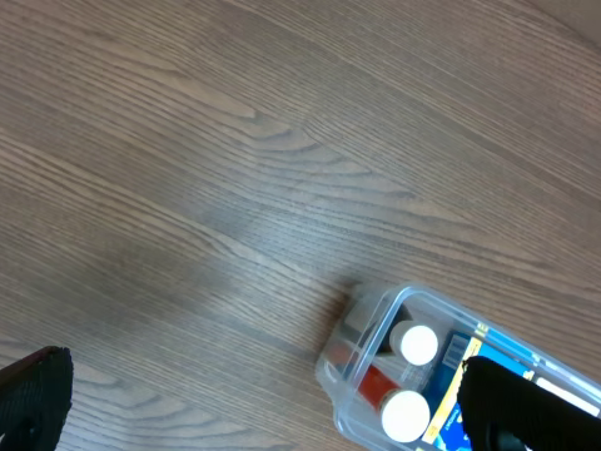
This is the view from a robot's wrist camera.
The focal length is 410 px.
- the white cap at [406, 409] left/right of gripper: right
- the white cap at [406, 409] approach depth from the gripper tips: 121 mm
